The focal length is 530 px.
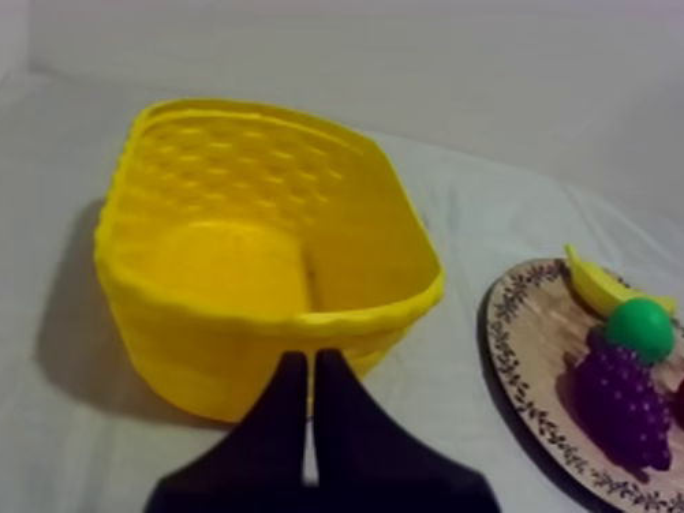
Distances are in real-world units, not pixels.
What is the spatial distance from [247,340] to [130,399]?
0.118m

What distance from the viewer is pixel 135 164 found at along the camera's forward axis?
338 mm

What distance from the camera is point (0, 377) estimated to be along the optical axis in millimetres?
278

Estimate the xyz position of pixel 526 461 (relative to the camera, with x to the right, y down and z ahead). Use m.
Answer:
(0.136, 0.148, 0.346)

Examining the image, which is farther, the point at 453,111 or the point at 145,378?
the point at 453,111

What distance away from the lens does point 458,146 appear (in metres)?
0.732

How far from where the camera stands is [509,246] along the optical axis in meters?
0.574

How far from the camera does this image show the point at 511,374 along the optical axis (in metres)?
0.398

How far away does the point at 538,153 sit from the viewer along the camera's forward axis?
74.6 cm

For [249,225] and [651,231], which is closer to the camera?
[249,225]

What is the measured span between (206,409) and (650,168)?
31.74 inches

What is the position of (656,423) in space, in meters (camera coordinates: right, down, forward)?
(0.247, 0.128, 0.344)

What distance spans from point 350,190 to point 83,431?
10.62 inches

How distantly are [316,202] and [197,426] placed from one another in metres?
0.222

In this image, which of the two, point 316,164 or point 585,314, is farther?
point 585,314

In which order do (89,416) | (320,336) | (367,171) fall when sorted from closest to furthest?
(320,336), (89,416), (367,171)

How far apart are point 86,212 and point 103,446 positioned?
23.1 centimetres

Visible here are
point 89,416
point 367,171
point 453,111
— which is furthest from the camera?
point 453,111

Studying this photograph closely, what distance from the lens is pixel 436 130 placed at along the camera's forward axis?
28.24 inches

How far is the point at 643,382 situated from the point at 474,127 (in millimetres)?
452

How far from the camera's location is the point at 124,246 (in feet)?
1.007

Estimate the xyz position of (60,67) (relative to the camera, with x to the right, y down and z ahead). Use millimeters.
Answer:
(-379, -262, 614)

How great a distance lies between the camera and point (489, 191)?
2.186ft
